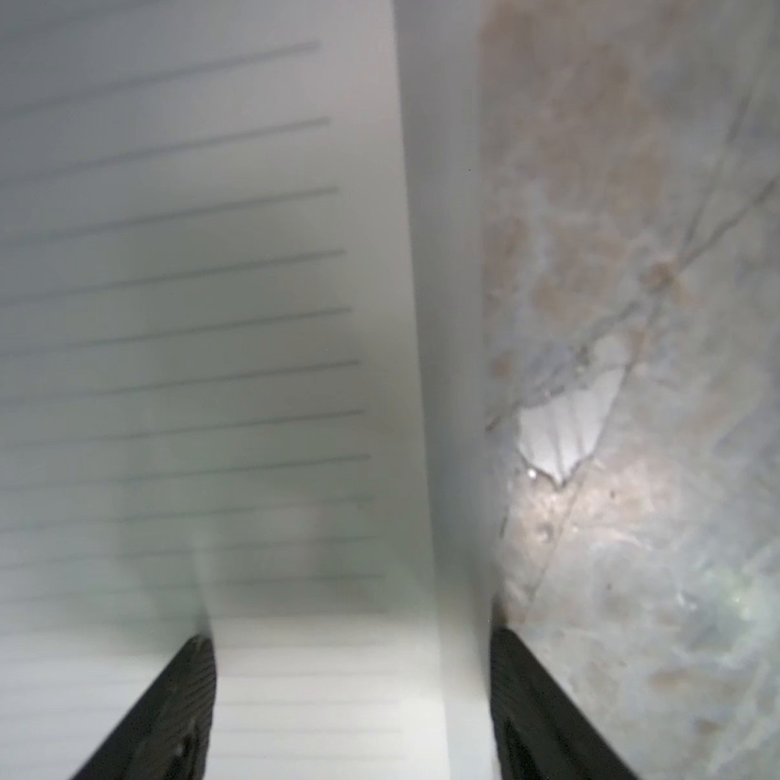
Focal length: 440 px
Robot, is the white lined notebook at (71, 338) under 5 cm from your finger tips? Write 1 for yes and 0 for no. 0
